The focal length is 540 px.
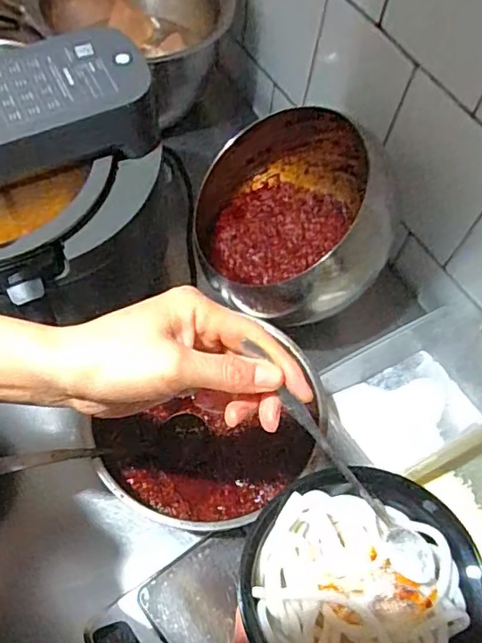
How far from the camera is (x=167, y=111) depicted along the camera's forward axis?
83.8 centimetres

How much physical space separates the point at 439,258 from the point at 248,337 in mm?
465

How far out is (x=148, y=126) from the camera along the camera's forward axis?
59.3 cm

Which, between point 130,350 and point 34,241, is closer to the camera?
point 130,350

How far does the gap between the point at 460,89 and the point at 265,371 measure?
0.447 metres

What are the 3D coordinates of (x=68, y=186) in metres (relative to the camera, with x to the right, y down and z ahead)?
(-0.175, -0.124, 0.574)

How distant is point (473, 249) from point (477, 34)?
0.197 metres

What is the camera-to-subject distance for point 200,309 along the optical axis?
1.016 feet

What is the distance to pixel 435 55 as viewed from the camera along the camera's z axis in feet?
2.117

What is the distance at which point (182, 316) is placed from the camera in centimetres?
30.5

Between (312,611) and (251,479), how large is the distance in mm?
211

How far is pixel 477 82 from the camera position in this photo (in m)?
0.606

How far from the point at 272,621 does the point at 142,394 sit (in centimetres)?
18.7

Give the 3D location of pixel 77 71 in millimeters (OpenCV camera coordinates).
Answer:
(-162, -228, 586)

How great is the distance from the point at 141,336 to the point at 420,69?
50.4cm

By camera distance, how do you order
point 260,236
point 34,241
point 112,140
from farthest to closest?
point 260,236, point 112,140, point 34,241

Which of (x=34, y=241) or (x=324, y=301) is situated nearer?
(x=34, y=241)

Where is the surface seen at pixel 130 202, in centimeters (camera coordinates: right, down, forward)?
(-11.2, -10.7, 56.9)

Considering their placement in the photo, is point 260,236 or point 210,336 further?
point 260,236

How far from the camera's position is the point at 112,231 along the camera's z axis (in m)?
0.555

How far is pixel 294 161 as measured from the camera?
71.2cm

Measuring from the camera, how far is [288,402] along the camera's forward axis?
0.320 metres

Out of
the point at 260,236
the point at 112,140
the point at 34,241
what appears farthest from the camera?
the point at 260,236
